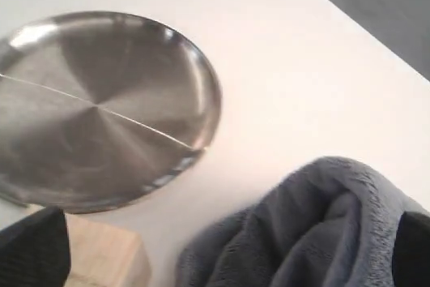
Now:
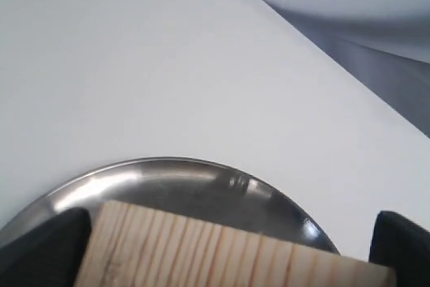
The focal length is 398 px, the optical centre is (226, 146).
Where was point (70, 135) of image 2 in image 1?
[26, 6]
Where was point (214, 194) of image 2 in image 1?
[130, 35]
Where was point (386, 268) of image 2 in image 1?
on the gripper
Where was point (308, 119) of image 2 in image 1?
out of view
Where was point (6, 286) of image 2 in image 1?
on the gripper
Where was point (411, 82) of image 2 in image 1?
out of view
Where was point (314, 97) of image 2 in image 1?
out of view
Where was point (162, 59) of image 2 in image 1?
out of view
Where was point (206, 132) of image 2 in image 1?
out of view
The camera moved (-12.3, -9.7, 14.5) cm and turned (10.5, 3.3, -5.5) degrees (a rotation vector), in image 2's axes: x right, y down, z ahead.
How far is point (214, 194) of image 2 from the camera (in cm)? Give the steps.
Same point in image 1: (130, 35)
Lens distortion: small
With the camera's turn undone = (130, 35) rotated by (-10.5, -3.3, 5.5) degrees = (117, 100)
Shift in x = 117 - 214 = -97 px
Pixels from centre = 117 - 226 = -109 px
Depth = (focal length * move right - pixels from centre * move ahead) / shift = (398 * (-12.3) - (-109) * 14.5) / (-97) = (-4895.4 - (-1580.5)) / (-97) = -3314.9 / (-97) = 34.2 cm
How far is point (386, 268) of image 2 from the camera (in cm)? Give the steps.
Same point in image 1: it moves with the camera, so can't triangulate
Depth by eye ≈ 10.0 cm
